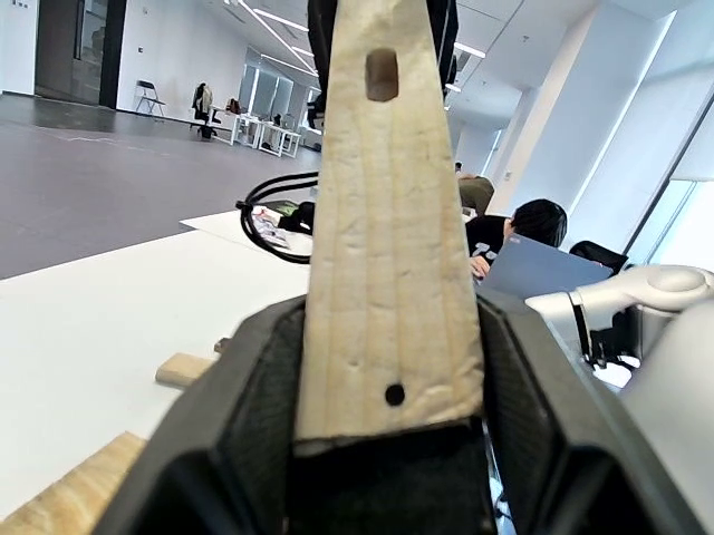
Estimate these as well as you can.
> Find the depth of the spot at (482, 322).
0.075 m.
> Find the depth of the spot at (428, 266).
0.080 m.
> Find the depth of the spot at (339, 342).
0.074 m.
> Find the depth of the spot at (353, 494).
0.065 m.
> Find the depth of the spot at (412, 326).
0.075 m.
> Find the depth of the spot at (341, 164).
0.094 m.
> distance camera the spot at (298, 427)
0.070 m.
> Roughly how far is the spot at (339, 342) from the spot at (341, 164) in the actual scene?
0.051 m.
